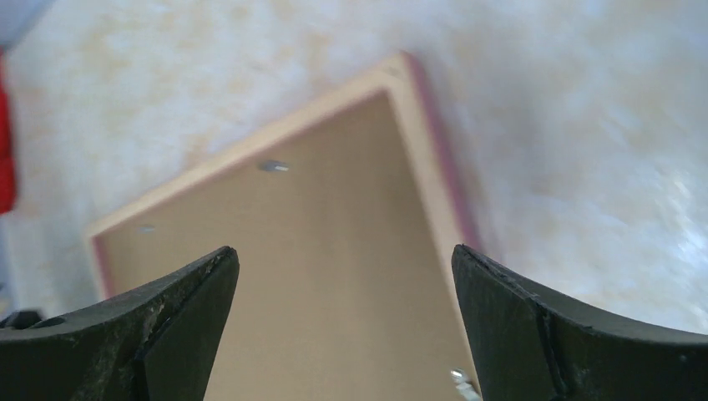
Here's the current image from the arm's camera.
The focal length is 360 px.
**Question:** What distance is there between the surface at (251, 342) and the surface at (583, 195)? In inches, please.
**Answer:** 11.2 inches

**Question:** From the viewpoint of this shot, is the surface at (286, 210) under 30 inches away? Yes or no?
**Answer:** yes

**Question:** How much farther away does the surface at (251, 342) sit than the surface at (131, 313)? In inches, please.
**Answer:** 9.7 inches

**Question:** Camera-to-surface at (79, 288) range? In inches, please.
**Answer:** 19.7 inches

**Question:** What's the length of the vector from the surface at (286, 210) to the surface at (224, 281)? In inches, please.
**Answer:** 6.2 inches

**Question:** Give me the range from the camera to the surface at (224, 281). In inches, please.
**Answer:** 5.1 inches

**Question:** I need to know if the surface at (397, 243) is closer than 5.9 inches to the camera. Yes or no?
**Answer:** no

